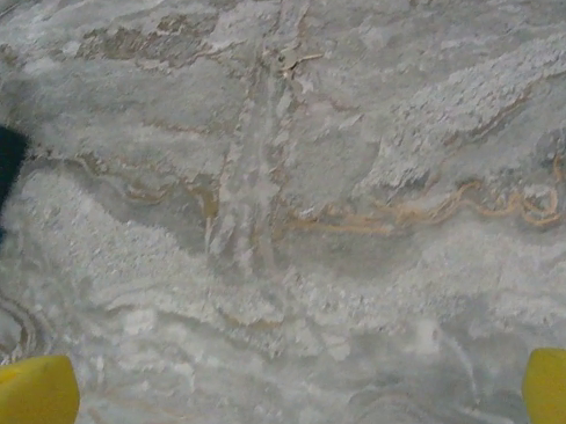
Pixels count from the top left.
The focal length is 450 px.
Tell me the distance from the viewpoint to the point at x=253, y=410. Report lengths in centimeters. 24.7
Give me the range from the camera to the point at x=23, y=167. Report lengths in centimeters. 34.7
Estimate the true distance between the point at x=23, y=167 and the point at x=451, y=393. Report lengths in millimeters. 331
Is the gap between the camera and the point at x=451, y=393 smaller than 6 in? No.
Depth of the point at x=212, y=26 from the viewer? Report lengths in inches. 12.4
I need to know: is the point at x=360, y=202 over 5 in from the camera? Yes.
